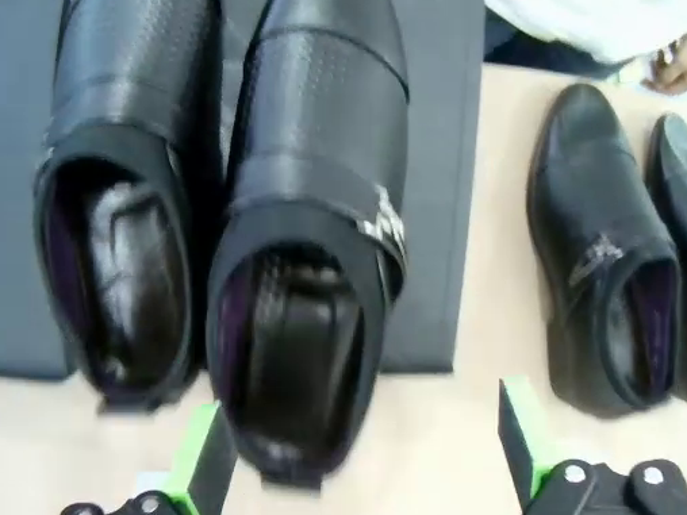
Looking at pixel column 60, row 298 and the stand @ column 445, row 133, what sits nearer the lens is pixel column 60, row 298.
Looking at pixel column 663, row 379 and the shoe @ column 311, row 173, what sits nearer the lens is the shoe @ column 311, row 173.
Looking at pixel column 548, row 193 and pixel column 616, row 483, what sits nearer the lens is pixel column 616, row 483.
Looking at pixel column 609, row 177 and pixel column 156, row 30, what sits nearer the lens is pixel column 156, row 30.
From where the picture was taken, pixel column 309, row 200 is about 0.162 m away.
